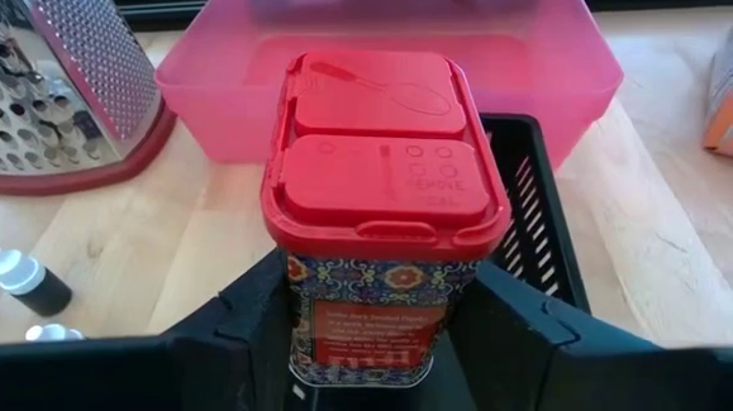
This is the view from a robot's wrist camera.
To grasp the red-lidded tin, what opening width is needed? 41 mm
Tell me the distance from the viewpoint to the red-lidded tin. 68 mm
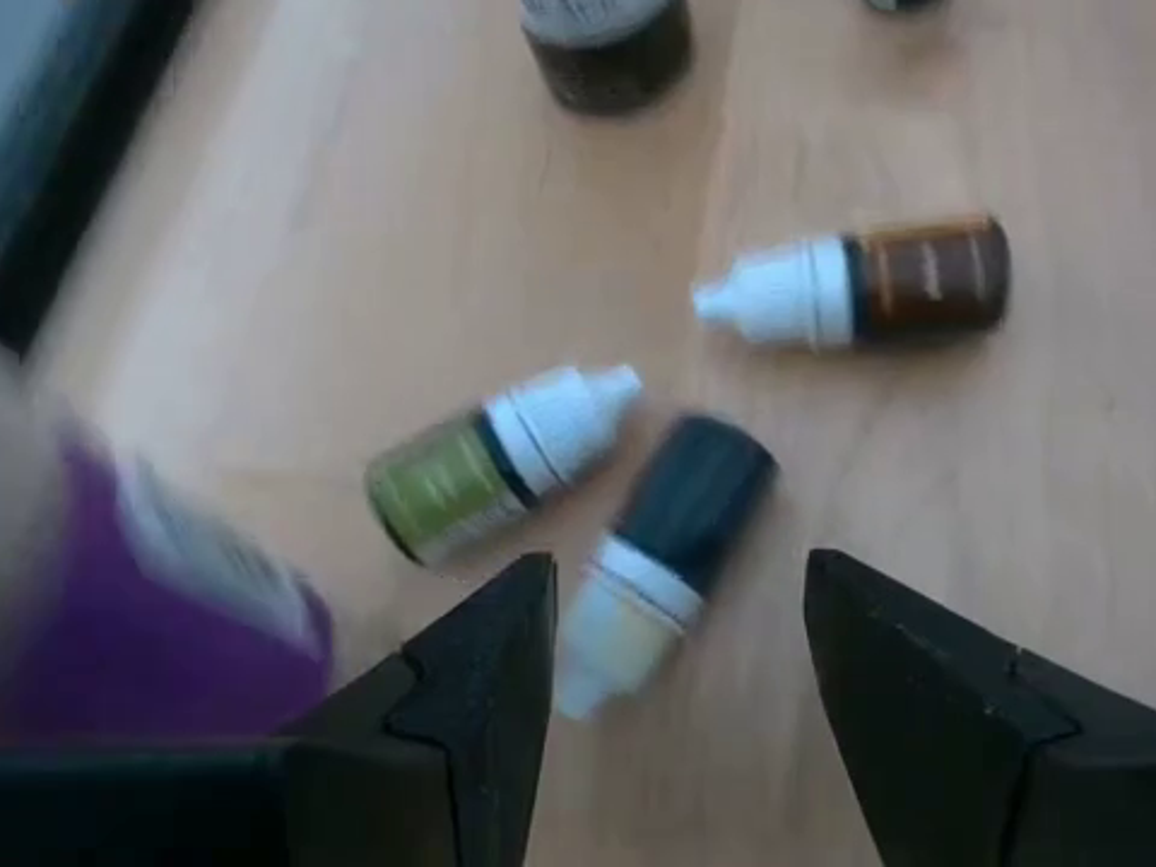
To grasp the dropper bottle at column 904, row 285, what opening width is needed? 17 mm
Tell me the distance from the viewpoint to the dropper bottle at column 904, row 285. 117 mm
